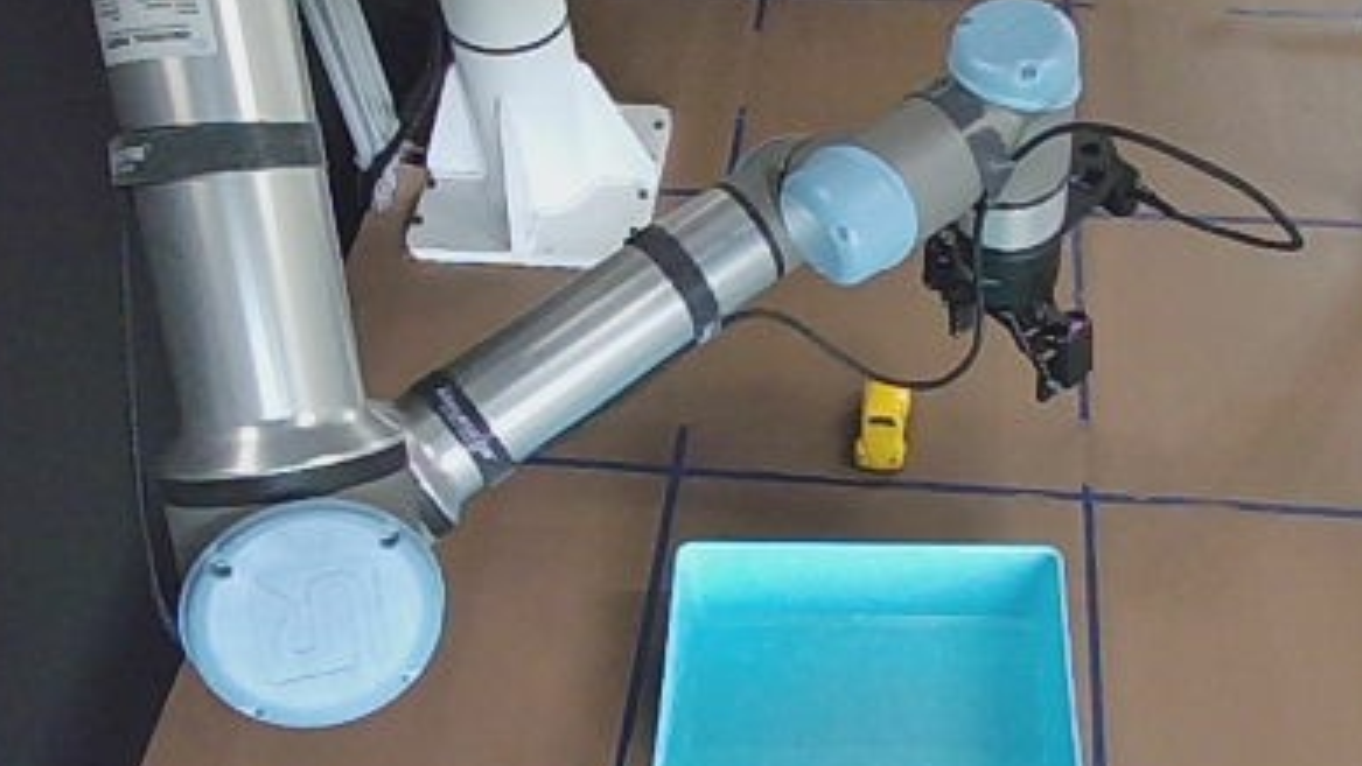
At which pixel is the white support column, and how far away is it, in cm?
(530, 159), 137.1 cm
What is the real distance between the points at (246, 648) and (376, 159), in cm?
98.9
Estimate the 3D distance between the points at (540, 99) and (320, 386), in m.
0.809
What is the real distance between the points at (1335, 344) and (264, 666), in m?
1.113
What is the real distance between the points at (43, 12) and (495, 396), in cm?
54.8
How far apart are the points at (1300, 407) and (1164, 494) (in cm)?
18.9
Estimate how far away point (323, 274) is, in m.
0.613
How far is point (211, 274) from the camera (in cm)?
58.6
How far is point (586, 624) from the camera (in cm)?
115.5
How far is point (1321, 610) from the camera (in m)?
1.166
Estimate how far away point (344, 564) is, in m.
0.604
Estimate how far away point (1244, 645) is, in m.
1.147
